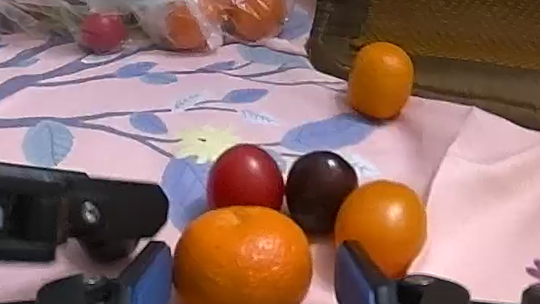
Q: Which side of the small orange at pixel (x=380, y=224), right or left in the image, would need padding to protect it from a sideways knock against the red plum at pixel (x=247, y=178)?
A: left
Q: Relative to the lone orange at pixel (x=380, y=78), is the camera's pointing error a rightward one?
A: no
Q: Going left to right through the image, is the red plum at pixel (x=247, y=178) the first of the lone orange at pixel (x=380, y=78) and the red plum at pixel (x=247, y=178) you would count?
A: yes
